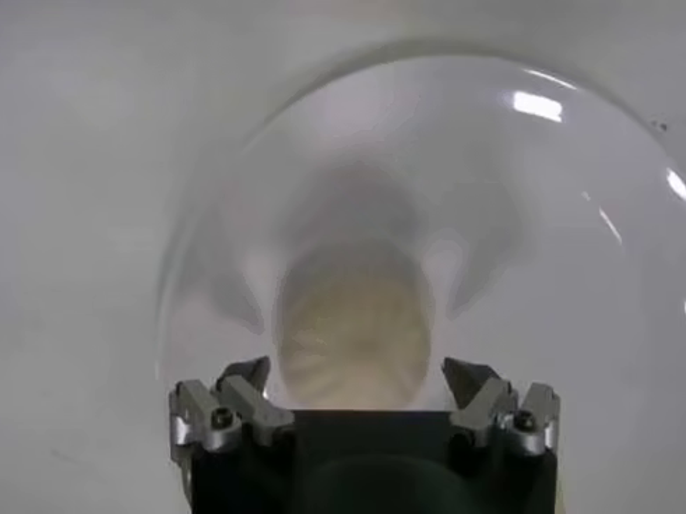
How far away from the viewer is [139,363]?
0.822 ft

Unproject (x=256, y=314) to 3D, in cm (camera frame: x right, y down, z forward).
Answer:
(-4.7, 3.1, 24.8)

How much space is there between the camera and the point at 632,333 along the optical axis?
0.269 meters

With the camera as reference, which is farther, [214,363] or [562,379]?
[562,379]

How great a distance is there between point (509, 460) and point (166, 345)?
0.168 metres

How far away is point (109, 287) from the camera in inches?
9.88

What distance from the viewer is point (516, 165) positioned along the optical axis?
265mm

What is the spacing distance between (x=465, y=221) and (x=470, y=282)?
35 mm

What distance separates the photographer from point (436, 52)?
0.896 feet

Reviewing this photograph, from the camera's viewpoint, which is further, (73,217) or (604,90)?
(604,90)

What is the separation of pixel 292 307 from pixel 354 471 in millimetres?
127

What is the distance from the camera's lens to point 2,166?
24.9 cm

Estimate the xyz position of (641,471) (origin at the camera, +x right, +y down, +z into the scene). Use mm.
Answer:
(171, 122, 263)

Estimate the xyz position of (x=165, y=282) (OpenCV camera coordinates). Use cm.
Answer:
(-9.8, 1.4, 25.4)

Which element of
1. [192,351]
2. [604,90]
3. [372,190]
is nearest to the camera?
[192,351]

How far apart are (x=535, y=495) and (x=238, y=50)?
25.4cm

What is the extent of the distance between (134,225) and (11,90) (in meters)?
0.100

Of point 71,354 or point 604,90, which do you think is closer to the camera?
point 71,354

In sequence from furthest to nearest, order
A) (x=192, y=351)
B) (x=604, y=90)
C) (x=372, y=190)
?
(x=604, y=90)
(x=372, y=190)
(x=192, y=351)

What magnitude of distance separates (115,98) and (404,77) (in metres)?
0.160

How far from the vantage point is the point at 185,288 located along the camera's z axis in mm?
234

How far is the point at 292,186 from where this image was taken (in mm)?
247

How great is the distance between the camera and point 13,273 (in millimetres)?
246
